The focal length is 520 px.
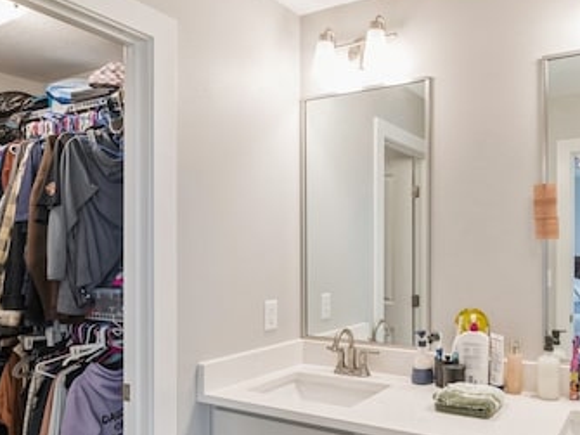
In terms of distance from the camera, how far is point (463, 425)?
1361 mm

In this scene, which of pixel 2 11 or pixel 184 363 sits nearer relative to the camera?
pixel 184 363

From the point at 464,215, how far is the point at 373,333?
0.62 m

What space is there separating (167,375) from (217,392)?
0.66 ft

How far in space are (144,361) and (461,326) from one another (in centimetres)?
109

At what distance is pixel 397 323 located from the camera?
2021 millimetres

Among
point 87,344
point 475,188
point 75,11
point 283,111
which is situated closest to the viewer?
point 75,11

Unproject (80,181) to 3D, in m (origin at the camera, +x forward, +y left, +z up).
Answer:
(2.44, 0.88, 0.15)

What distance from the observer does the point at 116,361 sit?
260 centimetres

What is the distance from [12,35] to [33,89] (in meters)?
0.85

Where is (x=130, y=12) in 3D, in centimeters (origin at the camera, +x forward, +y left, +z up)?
(168, 45, 60)

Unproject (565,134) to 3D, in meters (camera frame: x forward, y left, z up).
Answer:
(1.69, -0.95, 0.29)

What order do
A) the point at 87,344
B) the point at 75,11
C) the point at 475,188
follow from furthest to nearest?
the point at 87,344, the point at 475,188, the point at 75,11

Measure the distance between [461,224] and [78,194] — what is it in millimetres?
1641

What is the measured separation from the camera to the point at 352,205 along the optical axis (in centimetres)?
223

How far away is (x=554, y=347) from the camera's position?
1.62m

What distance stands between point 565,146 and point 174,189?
1.33 meters

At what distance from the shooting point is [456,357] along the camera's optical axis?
1.72 m

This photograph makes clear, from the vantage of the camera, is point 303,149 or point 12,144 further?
point 12,144

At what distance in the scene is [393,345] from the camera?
201cm

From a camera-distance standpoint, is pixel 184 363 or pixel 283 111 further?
pixel 283 111

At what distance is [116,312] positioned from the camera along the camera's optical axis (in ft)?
8.60

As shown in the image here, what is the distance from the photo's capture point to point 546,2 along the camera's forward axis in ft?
5.72
